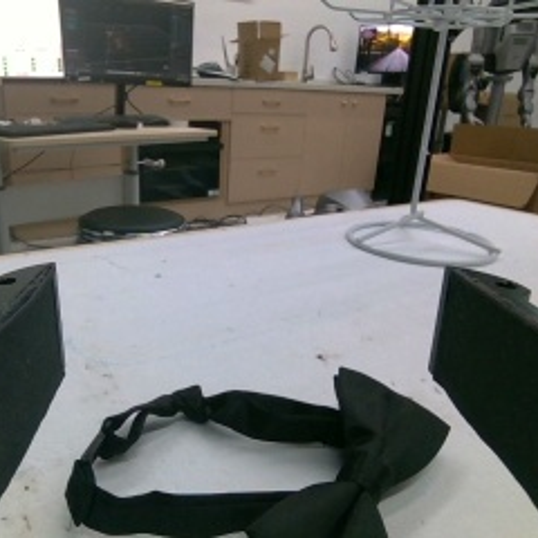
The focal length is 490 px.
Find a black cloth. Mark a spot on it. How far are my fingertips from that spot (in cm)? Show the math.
Where the fingertips would meet: at (241, 301), depth ≈ 11.4 cm
Black cloth: at (388, 433), depth ≈ 17.8 cm
Ahead = object depth − fingertip depth = 17.8 − 11.4 = 6.4 cm
Right of the fingertips ≈ 6.0 cm
Down from the fingertips ≈ 5.3 cm
Total distance = √(ahead² + right² + down²) = √(6.4² + 6.0² + 5.3²) = 10.2 cm
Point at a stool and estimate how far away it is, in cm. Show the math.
Location: (110, 223)
Edge pixels: (79, 224), (182, 224)
Size in pixels = 182 − 79 = 103 px
Physical size ≈ 28.8 cm
Distance = focal length × physical size ÷ size in pixels = 490 × 28.8 ÷ 103 = 137.0 cm
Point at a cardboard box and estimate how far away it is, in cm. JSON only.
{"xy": [505, 167], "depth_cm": 194.5}
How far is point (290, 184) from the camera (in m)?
3.302
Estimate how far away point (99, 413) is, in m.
0.217
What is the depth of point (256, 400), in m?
0.201
